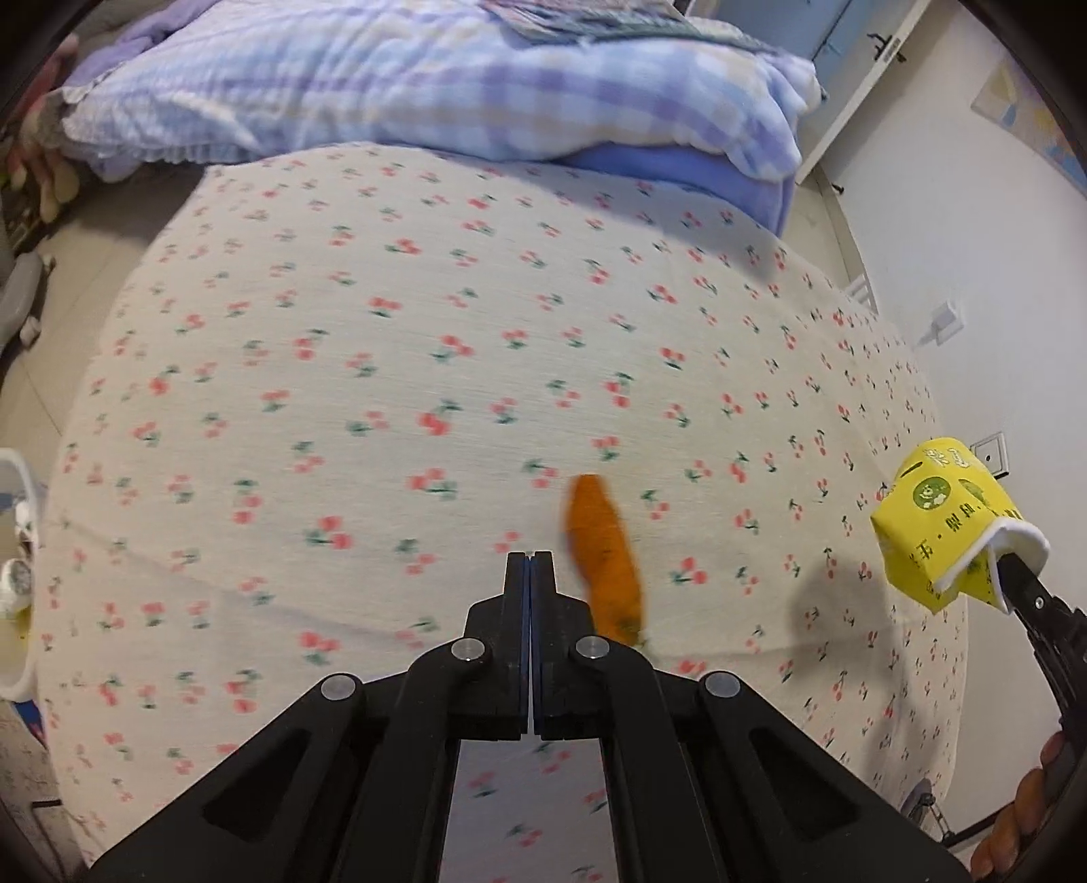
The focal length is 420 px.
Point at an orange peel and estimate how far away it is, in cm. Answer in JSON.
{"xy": [604, 556], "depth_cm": 16.2}
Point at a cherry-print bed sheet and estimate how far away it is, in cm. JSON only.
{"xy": [381, 380], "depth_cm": 17.8}
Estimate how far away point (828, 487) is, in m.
0.219
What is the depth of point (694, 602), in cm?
17.3
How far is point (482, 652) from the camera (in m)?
0.069
